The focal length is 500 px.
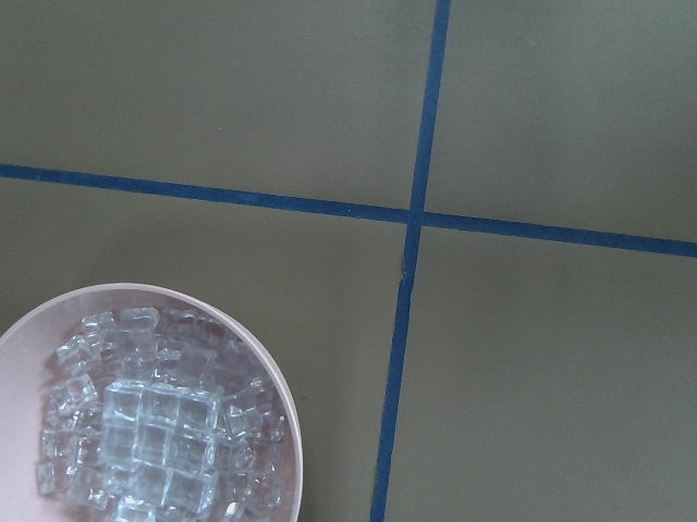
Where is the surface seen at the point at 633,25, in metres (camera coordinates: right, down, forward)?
(0.199, -0.164, 0.352)

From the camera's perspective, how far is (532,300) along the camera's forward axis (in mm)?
355

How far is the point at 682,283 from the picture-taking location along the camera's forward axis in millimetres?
347

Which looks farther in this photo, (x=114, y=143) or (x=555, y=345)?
(x=114, y=143)

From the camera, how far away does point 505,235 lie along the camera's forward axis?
1.173 ft

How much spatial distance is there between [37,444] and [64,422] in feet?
0.08

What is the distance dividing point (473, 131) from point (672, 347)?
204 mm

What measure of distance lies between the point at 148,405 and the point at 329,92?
0.25 meters

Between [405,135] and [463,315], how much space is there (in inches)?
5.37

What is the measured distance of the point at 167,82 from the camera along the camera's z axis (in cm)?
38.1

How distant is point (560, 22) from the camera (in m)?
0.36

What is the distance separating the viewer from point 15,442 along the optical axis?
12.60 inches

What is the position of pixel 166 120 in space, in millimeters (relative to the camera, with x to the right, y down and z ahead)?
(-139, -105, 380)

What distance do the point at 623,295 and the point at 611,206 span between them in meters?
0.06

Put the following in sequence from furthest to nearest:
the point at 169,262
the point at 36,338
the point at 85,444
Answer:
the point at 169,262, the point at 85,444, the point at 36,338

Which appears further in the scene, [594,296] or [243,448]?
[594,296]

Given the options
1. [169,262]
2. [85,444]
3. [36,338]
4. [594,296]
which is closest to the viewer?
[36,338]

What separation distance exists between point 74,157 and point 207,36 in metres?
0.14

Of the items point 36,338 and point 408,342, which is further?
point 408,342

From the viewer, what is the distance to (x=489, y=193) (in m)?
0.36

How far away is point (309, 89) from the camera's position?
0.37 metres

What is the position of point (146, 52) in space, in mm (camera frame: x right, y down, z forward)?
(-155, -157, 383)

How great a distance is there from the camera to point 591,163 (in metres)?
0.35
